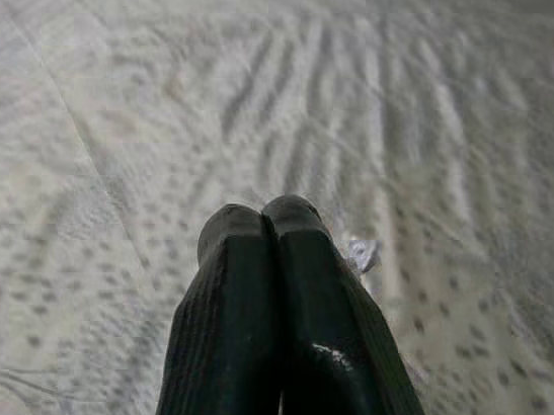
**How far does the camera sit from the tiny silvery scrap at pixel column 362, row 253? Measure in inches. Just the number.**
10.5

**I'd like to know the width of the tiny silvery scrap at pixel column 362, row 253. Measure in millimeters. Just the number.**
19

